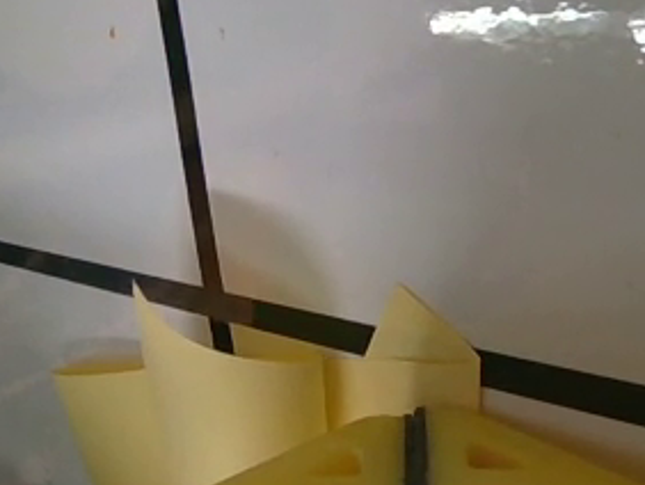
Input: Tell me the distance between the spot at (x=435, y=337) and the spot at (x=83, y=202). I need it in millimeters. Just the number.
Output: 62
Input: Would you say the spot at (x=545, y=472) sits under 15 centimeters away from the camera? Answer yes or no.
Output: yes
